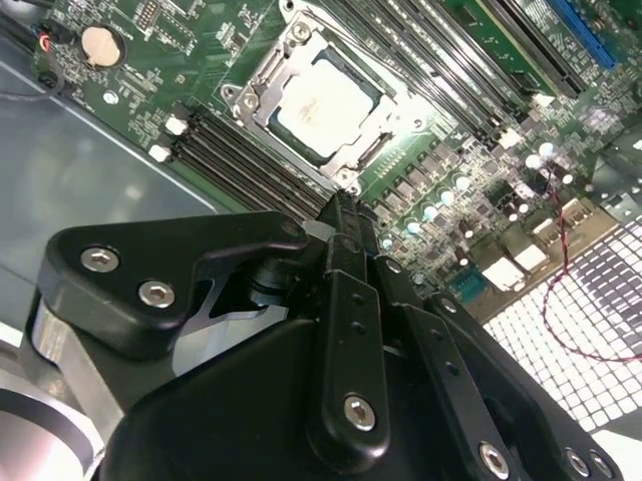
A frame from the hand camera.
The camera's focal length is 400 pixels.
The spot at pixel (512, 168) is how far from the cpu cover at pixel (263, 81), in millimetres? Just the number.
156
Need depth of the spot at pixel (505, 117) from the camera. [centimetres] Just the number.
21.9
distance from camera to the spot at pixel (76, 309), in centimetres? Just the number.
6.6
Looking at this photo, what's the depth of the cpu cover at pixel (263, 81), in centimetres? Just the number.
21.6
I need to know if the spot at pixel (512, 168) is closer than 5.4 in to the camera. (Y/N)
N.
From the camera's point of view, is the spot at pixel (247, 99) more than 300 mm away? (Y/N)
N.
